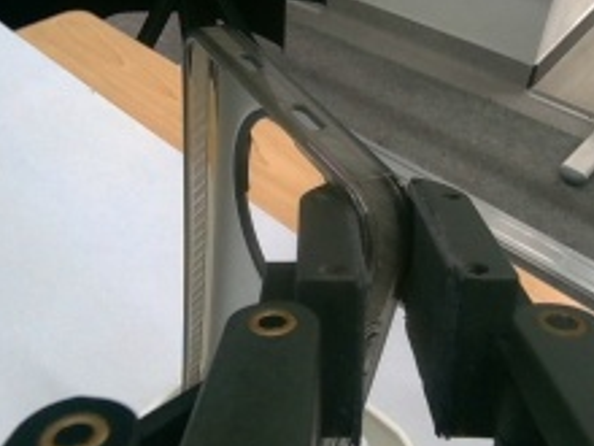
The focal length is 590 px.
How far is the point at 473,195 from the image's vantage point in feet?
4.46

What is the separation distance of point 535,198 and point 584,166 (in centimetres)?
15.0

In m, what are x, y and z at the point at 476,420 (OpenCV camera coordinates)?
(0.025, 0.027, 0.080)

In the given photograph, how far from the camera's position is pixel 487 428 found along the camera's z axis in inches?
3.15

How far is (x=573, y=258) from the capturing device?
1.22m

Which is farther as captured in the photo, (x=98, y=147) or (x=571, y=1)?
(x=571, y=1)

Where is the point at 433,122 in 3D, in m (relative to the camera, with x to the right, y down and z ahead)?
(0.367, -0.269, 1.552)

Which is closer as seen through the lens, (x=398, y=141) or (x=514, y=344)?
(x=514, y=344)

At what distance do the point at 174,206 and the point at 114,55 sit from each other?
0.896 feet

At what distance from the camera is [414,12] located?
5.778 ft

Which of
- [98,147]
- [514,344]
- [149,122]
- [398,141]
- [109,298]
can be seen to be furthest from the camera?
[398,141]

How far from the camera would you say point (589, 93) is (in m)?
1.65

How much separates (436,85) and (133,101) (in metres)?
1.26

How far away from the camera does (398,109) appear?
1.59m

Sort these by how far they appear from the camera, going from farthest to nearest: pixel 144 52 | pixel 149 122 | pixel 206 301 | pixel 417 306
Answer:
1. pixel 144 52
2. pixel 149 122
3. pixel 206 301
4. pixel 417 306

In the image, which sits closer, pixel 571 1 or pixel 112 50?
pixel 112 50

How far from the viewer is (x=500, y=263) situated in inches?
3.06

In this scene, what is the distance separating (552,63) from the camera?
5.631 ft

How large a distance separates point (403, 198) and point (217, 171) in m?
0.07

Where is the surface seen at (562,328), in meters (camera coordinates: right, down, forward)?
(0.033, 0.013, 0.071)

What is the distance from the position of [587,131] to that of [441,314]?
1.66m

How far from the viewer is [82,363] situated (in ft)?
1.18

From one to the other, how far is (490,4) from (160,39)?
3.119ft
